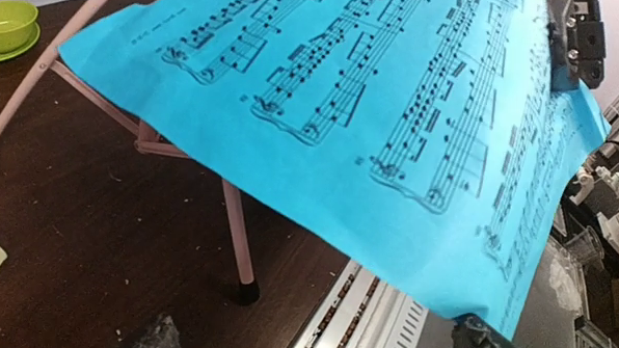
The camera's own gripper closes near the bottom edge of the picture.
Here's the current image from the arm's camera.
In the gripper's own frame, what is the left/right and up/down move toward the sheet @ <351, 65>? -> right 1.1cm, up 6.7cm
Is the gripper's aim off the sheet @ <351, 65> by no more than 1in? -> no
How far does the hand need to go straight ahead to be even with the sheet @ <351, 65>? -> approx. 5.6cm
